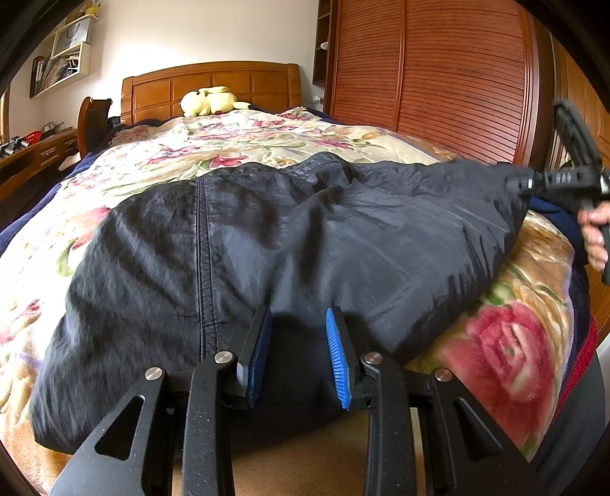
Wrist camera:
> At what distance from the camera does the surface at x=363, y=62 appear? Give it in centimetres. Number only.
103.6
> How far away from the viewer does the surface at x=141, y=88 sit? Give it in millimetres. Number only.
1098
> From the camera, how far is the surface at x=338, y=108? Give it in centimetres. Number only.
139.7
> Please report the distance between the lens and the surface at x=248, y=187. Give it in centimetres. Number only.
24.2
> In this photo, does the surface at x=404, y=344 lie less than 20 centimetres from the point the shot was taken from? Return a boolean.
true
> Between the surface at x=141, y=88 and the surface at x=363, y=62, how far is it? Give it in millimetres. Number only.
1555
